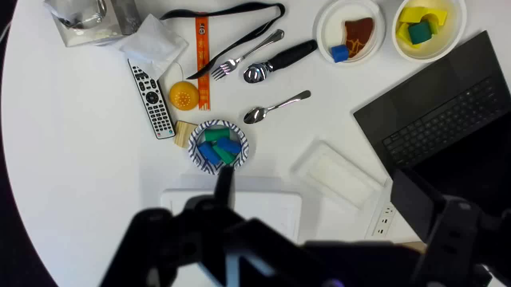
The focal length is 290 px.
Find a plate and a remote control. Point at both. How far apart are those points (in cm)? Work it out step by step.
Plate: at (332, 28), depth ≈ 65.9 cm
Remote control: at (151, 97), depth ≈ 69.3 cm
Difference across the image ≈ 44.5 cm
Depth difference = 69.3 − 65.9 = 3.4 cm
Straight-line distance = √(difference across the image² + depth difference²) = √(44.5² + 3.4²) = 44.6 cm
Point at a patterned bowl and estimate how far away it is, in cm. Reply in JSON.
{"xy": [193, 149], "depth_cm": 75.6}
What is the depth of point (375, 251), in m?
0.093
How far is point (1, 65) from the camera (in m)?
0.692
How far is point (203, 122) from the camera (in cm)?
73.2
